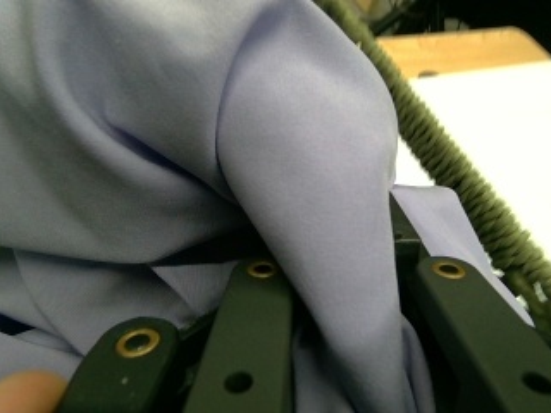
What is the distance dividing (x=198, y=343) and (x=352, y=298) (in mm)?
30

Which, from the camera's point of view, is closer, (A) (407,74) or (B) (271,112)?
(B) (271,112)

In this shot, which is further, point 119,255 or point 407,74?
point 407,74

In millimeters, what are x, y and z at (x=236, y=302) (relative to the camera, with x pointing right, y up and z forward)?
(-7, -18, 69)

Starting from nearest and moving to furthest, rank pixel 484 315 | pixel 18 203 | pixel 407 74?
pixel 484 315
pixel 18 203
pixel 407 74

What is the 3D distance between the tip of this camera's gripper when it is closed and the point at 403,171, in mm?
199

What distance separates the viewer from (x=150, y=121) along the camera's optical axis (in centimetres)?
7.6

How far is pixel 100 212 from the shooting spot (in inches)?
3.40

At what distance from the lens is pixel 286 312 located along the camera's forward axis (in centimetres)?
6.5

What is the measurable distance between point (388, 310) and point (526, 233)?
0.255 ft

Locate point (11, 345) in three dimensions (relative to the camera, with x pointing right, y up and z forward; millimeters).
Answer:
(-64, -34, 94)

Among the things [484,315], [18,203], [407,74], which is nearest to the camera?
[484,315]

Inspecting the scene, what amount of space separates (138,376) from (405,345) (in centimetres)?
4.9

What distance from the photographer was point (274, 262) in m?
0.08

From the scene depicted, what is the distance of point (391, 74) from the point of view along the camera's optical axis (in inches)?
6.00

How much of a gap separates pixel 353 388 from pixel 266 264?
3.0 cm

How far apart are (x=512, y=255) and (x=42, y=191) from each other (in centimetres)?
13.7

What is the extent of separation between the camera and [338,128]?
0.242 feet

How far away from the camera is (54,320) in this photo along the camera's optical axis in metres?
0.09

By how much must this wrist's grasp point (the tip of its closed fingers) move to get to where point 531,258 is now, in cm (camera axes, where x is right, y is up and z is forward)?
(6.6, -1.5, 0.4)

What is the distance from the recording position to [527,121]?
36.9 centimetres

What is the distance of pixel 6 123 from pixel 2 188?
0.01 metres

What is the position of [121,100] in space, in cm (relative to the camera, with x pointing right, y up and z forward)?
(-3.1, 2.1, 7.7)

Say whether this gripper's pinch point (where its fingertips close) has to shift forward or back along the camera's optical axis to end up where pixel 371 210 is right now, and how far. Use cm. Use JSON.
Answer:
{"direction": "back", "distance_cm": 3.8}

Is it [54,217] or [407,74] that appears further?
[407,74]

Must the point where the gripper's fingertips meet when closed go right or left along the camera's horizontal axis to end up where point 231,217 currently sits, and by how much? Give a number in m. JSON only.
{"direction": "left", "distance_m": 0.026}

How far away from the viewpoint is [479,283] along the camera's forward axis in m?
0.07
